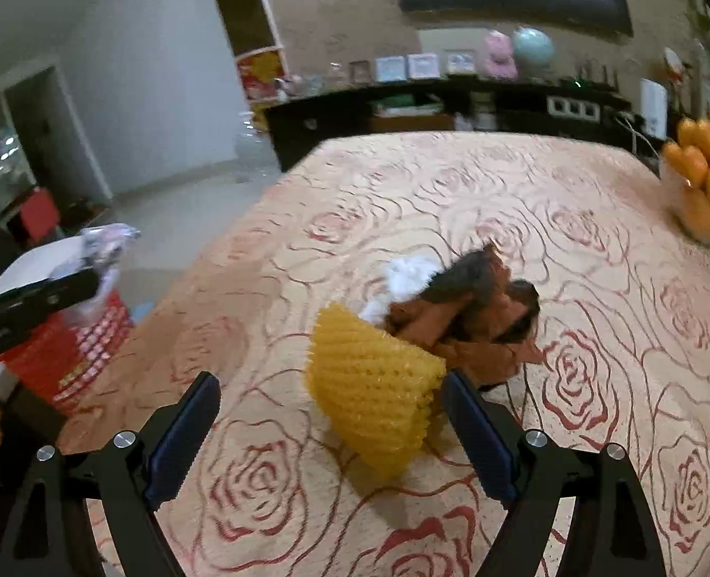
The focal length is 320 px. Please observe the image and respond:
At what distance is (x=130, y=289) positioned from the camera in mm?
1160

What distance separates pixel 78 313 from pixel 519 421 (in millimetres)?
269

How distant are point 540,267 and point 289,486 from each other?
23.3 cm

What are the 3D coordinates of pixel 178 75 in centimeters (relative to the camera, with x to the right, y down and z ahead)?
(-125.7, -158.2, 165.9)

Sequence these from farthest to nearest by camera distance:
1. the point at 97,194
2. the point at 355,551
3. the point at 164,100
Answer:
the point at 97,194 > the point at 164,100 > the point at 355,551

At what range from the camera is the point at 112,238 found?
0.169 meters

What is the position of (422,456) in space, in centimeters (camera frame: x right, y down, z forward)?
(3.5, 8.2, 13.8)

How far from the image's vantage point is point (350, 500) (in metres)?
0.126

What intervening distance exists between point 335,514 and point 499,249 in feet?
0.752

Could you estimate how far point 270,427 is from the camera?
16.3cm

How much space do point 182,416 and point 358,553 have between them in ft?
0.328

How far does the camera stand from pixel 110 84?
1.755 m

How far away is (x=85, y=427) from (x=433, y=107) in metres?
1.468

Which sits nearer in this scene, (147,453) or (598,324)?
(147,453)

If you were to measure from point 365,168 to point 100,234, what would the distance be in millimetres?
364

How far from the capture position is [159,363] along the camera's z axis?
0.702 feet

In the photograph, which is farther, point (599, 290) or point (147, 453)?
point (599, 290)

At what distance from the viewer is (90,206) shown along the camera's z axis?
279.5 centimetres

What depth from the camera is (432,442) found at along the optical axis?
0.469ft

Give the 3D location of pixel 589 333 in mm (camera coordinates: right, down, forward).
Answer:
(157, 29, 166)

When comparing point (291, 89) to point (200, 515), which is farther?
point (291, 89)

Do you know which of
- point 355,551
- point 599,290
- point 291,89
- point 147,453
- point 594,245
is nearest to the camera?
point 147,453

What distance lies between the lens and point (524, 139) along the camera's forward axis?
1.545 feet
